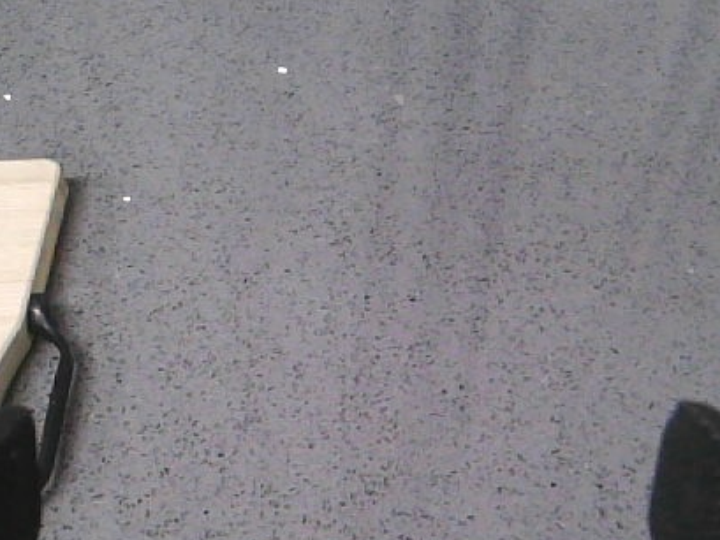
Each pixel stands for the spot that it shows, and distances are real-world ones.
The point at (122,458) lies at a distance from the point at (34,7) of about 13in.
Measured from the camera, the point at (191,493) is 13in away.
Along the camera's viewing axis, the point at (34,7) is 21in out.
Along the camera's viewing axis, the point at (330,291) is 15in out.
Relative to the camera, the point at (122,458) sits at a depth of 13in.
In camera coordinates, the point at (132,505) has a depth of 13in.
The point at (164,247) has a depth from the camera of 16in.
